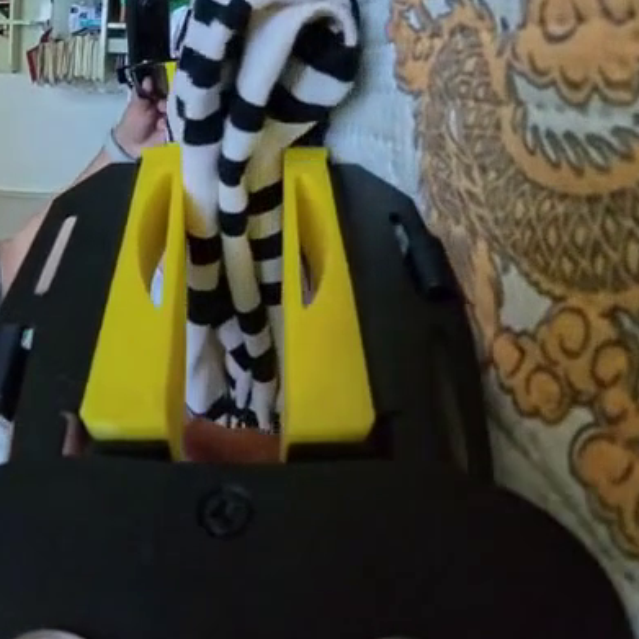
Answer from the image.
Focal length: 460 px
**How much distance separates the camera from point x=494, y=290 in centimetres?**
8.4 cm

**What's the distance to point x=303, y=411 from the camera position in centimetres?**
7.0 cm

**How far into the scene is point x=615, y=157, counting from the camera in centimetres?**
5.5 cm

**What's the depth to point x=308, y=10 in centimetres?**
8.7 cm

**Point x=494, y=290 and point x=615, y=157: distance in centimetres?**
3.3 cm

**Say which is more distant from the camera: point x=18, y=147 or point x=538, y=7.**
point x=18, y=147

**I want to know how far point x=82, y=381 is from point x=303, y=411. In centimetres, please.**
3.4 cm

